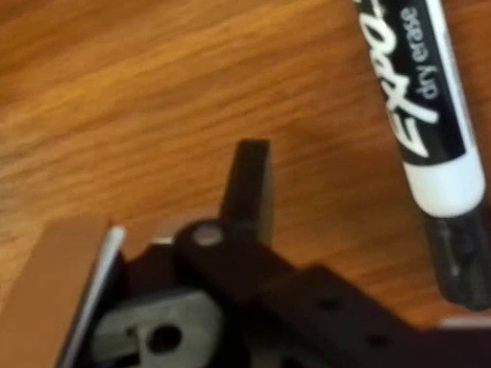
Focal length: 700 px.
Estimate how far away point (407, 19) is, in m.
0.152
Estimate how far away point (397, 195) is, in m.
0.184
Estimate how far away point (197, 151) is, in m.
0.185
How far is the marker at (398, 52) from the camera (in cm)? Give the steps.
Actual span ≈ 1.8 cm
Opposite edges: (370, 60), (450, 40)
Span in the image = √((450 - 370)² + (60 - 40)²) = 82 px
Depth = focal length · actual span / span in the image = 700 · 1.8 / 82 = 15.4 cm
